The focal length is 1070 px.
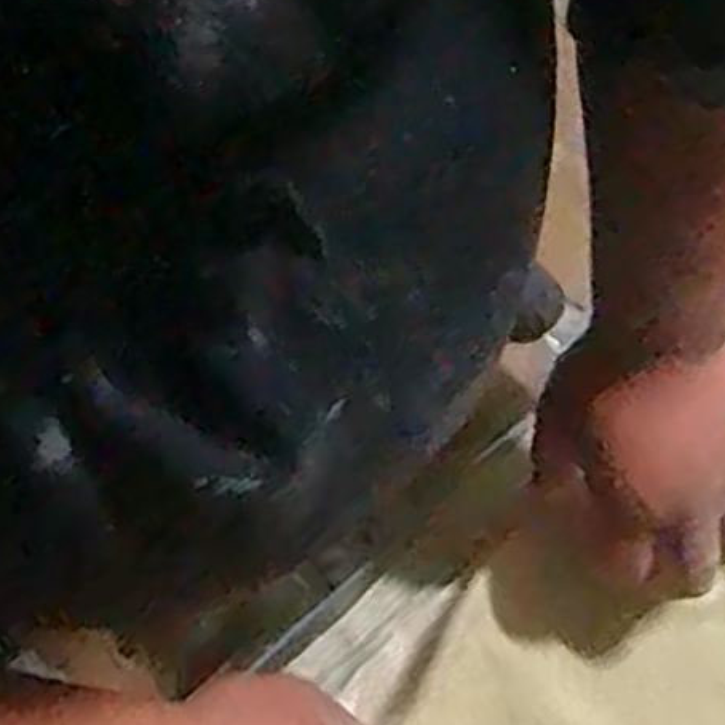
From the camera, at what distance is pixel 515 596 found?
52.7 centimetres

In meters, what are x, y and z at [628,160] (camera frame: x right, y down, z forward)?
(0.105, -0.079, 0.408)

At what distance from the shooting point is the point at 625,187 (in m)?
0.417

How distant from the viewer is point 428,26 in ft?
1.282

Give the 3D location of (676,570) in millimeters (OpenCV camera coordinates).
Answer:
(143, 92, 497)

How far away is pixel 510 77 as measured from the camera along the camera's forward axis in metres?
0.386

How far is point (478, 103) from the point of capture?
395mm

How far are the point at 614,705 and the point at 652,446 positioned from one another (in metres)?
0.158

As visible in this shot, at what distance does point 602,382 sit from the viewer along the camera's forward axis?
46.9cm

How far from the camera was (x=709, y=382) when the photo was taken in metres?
0.462

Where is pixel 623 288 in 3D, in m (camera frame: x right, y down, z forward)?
(0.110, -0.032, 0.445)

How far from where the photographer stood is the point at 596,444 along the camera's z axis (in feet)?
1.569

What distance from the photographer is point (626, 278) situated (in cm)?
44.1
